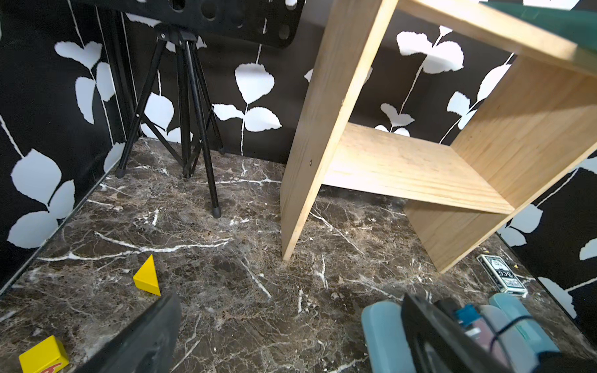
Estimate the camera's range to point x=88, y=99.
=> 43.8 cm.
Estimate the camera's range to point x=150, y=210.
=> 44.5 cm.
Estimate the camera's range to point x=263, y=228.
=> 49.2 cm.
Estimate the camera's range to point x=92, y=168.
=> 48.0 cm.
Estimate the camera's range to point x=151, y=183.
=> 49.2 cm.
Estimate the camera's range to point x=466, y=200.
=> 38.7 cm.
